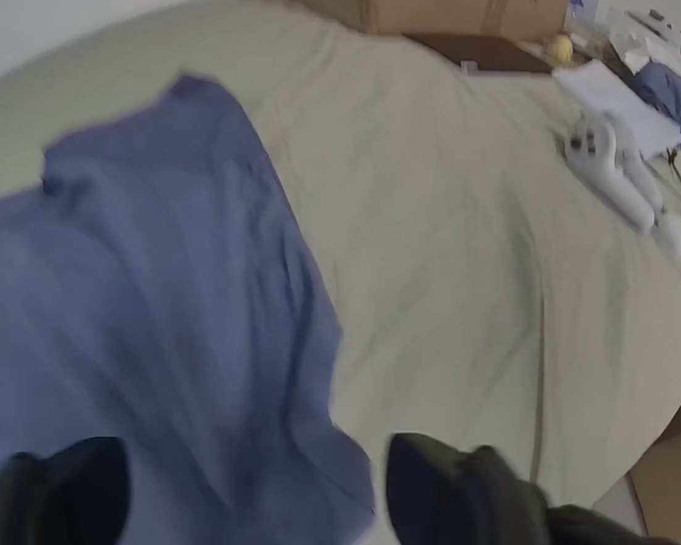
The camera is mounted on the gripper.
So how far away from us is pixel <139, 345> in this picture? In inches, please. From the lens, pixel <139, 345> is about 7.2 in away.
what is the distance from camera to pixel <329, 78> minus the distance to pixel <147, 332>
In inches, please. Pixel <329, 78> is more remote from the camera than pixel <147, 332> by 7.7 in.
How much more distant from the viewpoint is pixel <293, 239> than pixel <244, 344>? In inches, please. The distance from the camera to pixel <293, 239> exceeds that to pixel <244, 344> by 1.7 in.
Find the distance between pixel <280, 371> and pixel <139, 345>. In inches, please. The distance of pixel <280, 371> from pixel <139, 345> is about 3.4 in.
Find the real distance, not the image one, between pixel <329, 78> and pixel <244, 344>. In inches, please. A string stretched from pixel <329, 78> to pixel <244, 344> would measure 13.2 in.
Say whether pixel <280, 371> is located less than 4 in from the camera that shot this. No
